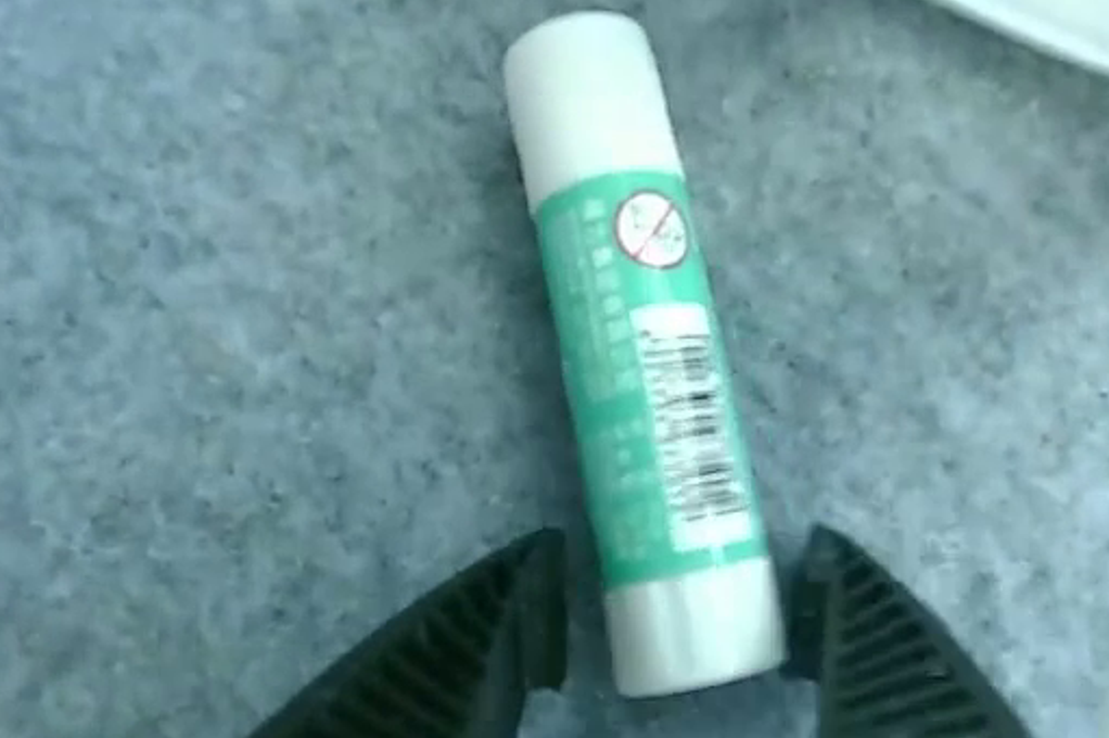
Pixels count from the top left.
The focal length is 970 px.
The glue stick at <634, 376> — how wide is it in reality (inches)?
Looks like 0.8 inches.

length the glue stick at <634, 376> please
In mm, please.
Roughly 85 millimetres at its longest.

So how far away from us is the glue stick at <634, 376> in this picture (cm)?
That's 11.6 centimetres.

